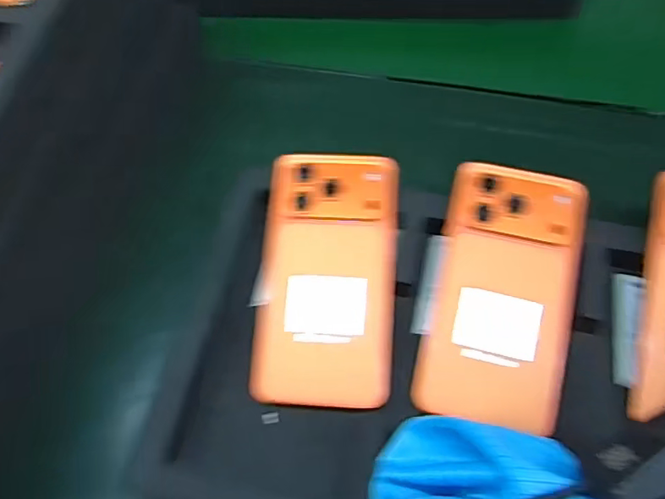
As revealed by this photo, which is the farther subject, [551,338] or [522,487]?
[551,338]

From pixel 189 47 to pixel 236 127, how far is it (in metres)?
0.071

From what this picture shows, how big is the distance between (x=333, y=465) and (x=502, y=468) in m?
0.102

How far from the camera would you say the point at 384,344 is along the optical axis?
12.90 inches

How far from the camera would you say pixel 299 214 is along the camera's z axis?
1.175 feet

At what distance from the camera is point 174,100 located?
0.419m

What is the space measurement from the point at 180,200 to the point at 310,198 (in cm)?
10.8

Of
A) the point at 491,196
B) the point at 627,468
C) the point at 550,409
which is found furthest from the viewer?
the point at 491,196

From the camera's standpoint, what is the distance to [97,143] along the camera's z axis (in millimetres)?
368

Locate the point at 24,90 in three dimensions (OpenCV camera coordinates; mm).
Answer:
(-173, -89, 308)

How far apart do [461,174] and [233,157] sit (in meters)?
0.187

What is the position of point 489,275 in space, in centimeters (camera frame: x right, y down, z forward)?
(9.7, 1.6, 33.7)

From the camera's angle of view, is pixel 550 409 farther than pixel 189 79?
No

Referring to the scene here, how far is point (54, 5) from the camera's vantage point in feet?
1.067

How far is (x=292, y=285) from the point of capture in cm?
34.1

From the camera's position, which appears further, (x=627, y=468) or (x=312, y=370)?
(x=312, y=370)

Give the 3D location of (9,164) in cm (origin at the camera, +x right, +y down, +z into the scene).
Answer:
(-17.8, -4.7, 30.1)

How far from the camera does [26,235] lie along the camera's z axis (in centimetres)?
32.0

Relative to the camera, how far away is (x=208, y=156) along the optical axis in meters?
0.433

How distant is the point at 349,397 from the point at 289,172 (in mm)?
149

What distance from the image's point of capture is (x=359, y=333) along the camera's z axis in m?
0.330

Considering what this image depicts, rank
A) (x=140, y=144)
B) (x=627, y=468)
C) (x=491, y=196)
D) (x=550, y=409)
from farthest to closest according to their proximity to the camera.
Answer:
(x=140, y=144) → (x=491, y=196) → (x=550, y=409) → (x=627, y=468)

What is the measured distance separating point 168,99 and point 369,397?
0.265m
